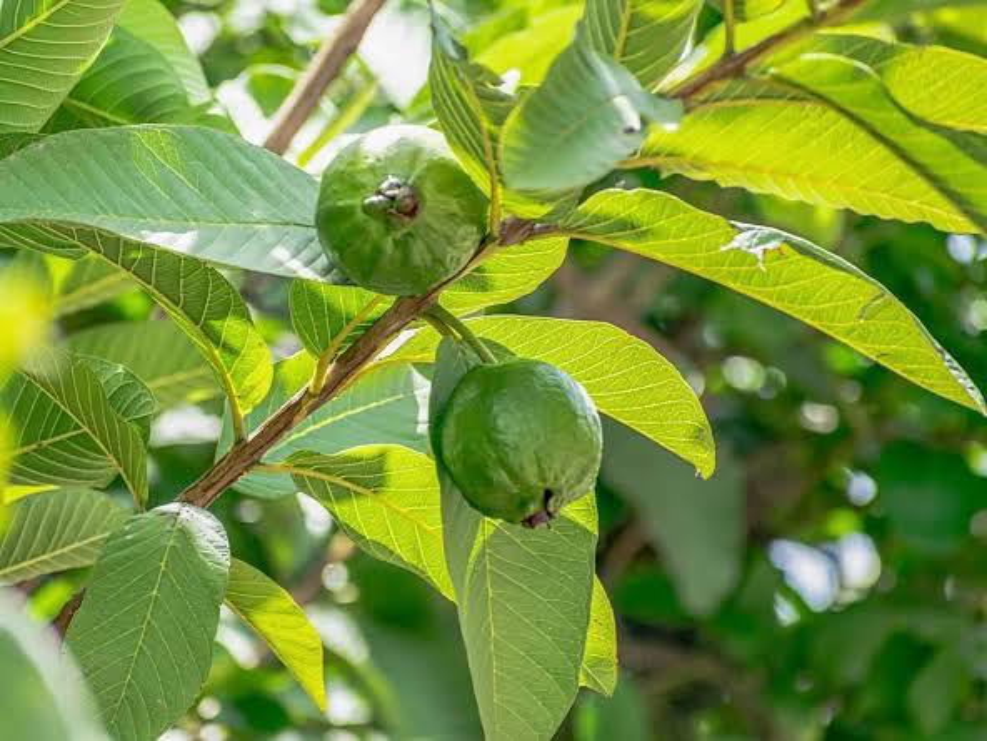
In reality, the guava fruit at column 399, row 211 is 0.04m wide.
The leaf midrib at column 147, row 616 sits 0.72m from the camera.
The distance from the camera to the guava fruit at column 399, row 211 is 0.66m.
The depth of the brown branch at column 335, row 376 is 0.73m.
